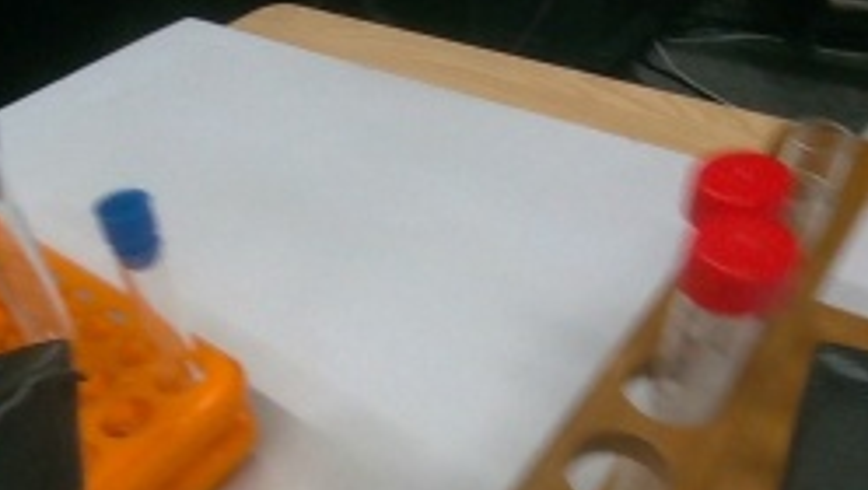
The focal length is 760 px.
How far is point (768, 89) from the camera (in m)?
1.645
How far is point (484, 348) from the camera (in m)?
0.317
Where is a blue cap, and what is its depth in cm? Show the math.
Position in the image: (124, 208)
Opposite edges: (119, 191), (138, 269)
Span in the image = √((138 - 119)² + (269 - 191)²) = 80 px
Real span ≈ 2.3 cm
Distance = focal length · real span / span in the image = 760 · 2.3 / 80 = 21.8 cm
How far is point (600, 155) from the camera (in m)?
0.410
